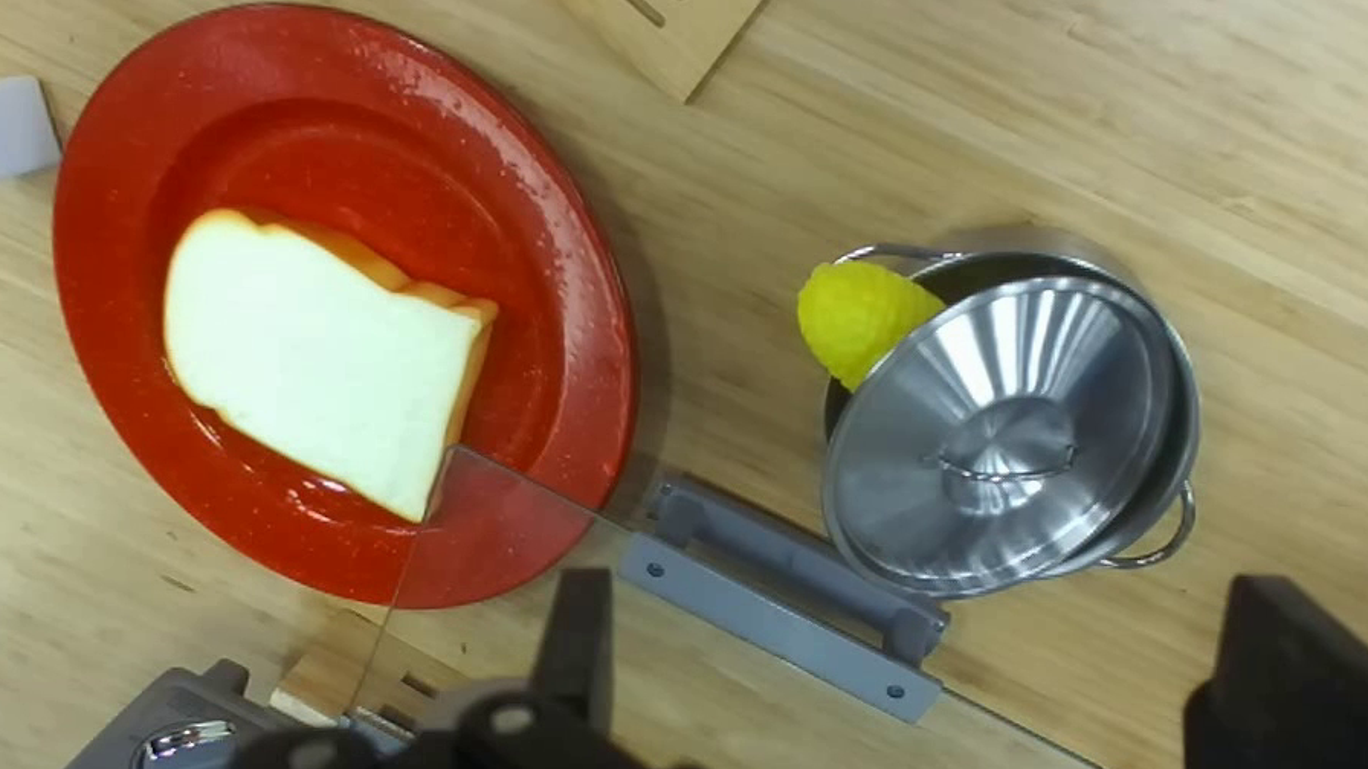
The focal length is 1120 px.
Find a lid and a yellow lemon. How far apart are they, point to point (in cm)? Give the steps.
Lid: pixel (1003, 423), depth: about 35.0 cm
Yellow lemon: pixel (861, 305), depth: about 33.0 cm
Difference in the image plane: about 5.8 cm
Depth difference = 35.0 - 33.0 = 2.0 cm
Distance = sqrt(difference in the image plane^2 + depth difference^2) = sqrt(5.8^2 + 2.0^2) = 6.1 cm
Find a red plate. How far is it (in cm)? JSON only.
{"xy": [284, 110], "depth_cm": 43.9}
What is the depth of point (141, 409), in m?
0.501
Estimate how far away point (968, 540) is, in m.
0.378
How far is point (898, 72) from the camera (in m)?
0.386
